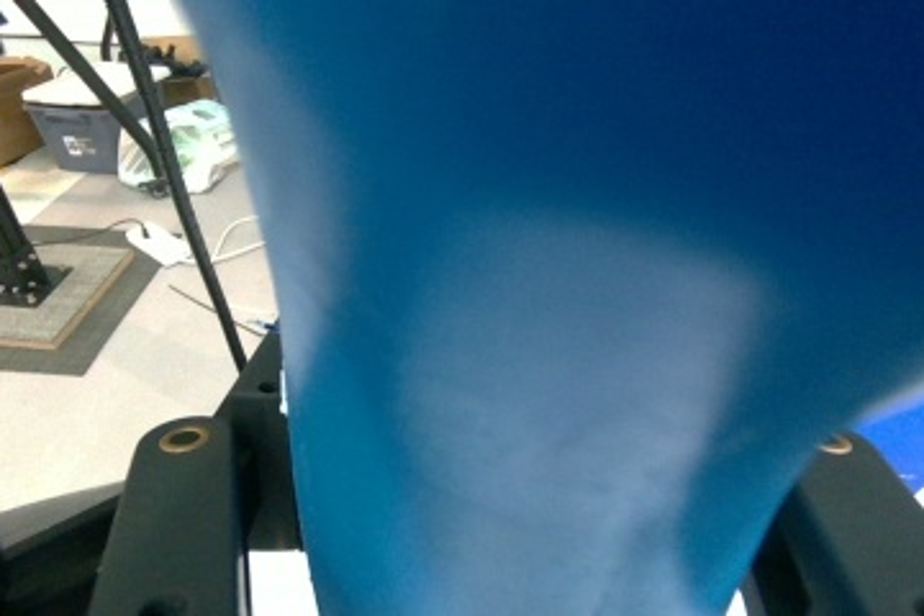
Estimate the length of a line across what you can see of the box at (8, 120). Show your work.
Actual span ≈ 42.5 cm
Edge pixels: (8, 57), (8, 162)
Apparent span = 162 - 57 = 105 px
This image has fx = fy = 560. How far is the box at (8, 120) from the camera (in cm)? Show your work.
Depth = focal length * actual span / apparent span = 560 * 42.5 / 105 = 226.7 cm
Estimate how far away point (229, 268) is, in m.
1.616
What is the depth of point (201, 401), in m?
1.246
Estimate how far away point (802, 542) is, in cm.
6.1
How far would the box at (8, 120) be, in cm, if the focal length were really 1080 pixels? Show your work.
Depth = focal length * actual span / apparent span = 1080 * 42.5 / 105 = 437.1 cm
